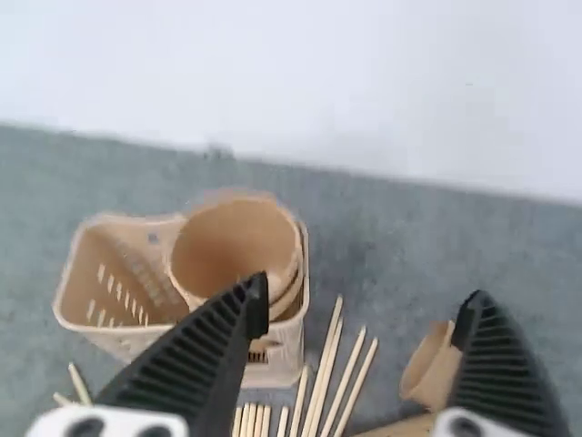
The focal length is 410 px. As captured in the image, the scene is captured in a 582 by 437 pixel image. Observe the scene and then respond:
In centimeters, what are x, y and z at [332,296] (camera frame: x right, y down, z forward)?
(3.5, 8.2, 43.2)

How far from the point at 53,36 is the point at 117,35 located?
76 millimetres

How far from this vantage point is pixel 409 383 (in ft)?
1.243

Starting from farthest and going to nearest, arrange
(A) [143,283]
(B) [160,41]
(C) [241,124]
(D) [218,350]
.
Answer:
1. (C) [241,124]
2. (B) [160,41]
3. (A) [143,283]
4. (D) [218,350]

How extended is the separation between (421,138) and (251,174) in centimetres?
21.7

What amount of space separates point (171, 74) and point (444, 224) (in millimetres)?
358

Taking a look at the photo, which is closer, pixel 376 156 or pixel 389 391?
pixel 389 391

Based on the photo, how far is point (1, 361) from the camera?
0.389m

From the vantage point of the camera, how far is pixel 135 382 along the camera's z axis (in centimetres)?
8.3

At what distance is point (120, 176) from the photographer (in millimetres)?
535

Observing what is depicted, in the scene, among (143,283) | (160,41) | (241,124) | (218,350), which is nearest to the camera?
(218,350)

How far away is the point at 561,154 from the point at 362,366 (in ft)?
1.154

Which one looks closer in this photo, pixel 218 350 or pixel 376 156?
pixel 218 350

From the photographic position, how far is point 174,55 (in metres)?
0.441

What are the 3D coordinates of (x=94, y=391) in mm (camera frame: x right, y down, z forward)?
(-187, 157, 375)

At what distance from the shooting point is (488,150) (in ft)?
1.650

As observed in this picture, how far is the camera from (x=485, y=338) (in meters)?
0.099

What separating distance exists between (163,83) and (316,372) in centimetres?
35.9

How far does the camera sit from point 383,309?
1.389 feet

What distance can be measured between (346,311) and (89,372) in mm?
251

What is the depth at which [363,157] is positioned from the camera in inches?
20.96

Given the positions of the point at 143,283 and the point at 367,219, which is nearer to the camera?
the point at 143,283

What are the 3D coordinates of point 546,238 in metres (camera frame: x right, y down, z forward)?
(0.287, 0.022, 0.480)
